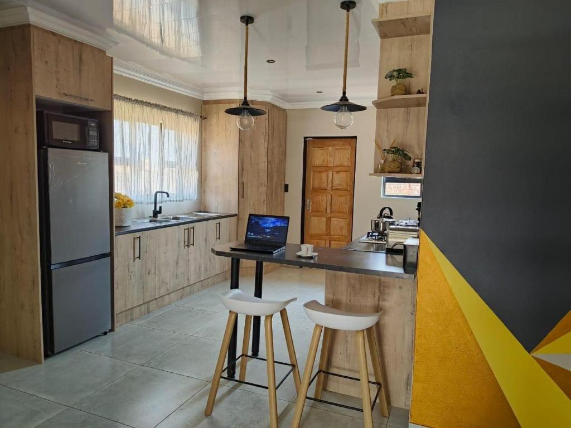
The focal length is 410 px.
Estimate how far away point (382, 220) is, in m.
4.199
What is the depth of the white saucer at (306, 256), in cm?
255.5
